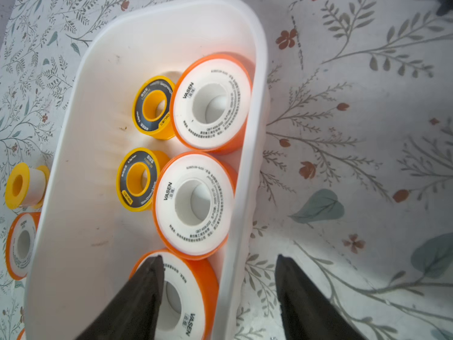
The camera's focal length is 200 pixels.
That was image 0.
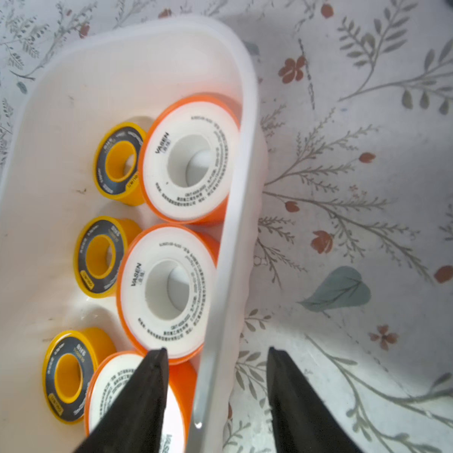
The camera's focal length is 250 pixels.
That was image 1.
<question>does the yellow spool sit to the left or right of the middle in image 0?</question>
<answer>left</answer>
